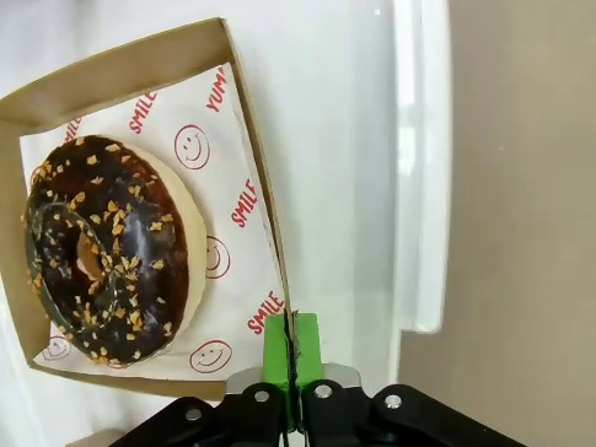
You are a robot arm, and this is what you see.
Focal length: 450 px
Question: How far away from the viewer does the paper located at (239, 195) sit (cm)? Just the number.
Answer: 17.1

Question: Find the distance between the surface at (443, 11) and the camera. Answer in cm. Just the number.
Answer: 13.7

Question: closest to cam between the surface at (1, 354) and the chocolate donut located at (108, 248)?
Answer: chocolate donut located at (108, 248)

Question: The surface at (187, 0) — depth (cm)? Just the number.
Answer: 16.7

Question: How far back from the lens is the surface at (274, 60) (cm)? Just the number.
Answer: 16.9

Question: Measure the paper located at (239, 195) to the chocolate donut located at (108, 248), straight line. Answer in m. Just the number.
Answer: 0.054

